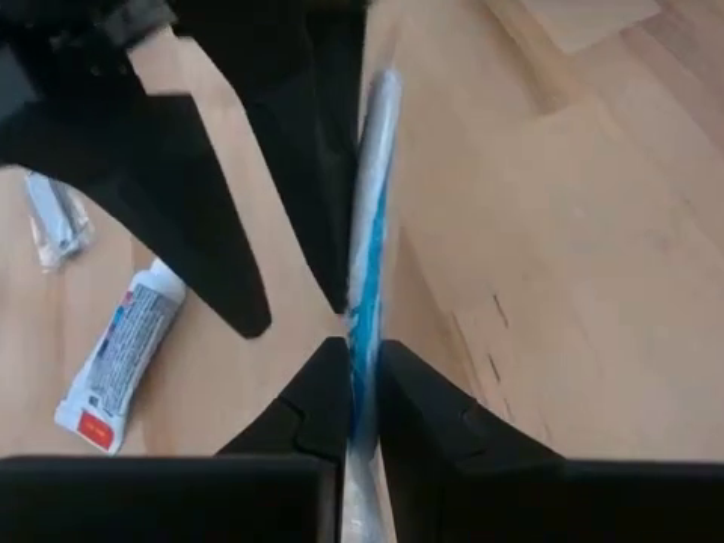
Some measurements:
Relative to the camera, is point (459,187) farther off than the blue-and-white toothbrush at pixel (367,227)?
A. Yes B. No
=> A. Yes
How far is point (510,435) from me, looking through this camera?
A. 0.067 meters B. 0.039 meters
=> A. 0.067 meters
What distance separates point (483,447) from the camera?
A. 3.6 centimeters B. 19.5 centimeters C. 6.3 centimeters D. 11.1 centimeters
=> C. 6.3 centimeters
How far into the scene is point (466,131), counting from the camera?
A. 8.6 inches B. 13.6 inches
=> A. 8.6 inches
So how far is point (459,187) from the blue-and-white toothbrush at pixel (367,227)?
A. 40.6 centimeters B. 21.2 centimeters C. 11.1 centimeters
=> C. 11.1 centimeters
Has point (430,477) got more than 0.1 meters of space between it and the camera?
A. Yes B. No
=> B. No
